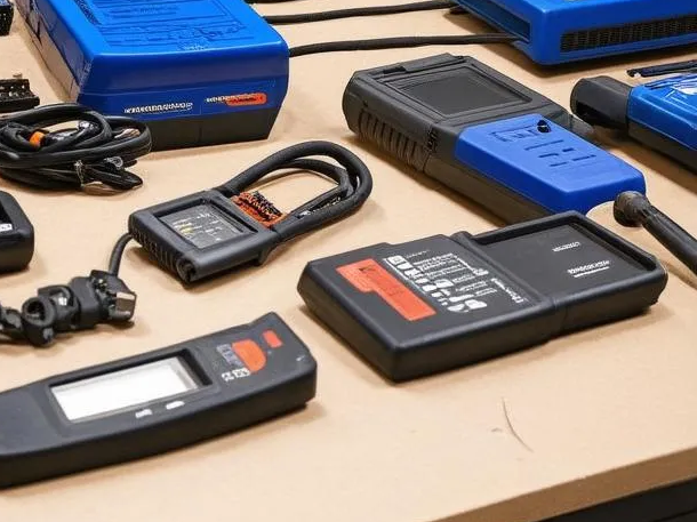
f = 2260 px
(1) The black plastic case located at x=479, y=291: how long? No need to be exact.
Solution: About 0.2 meters
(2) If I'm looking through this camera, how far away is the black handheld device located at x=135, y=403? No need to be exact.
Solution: About 1.2 meters
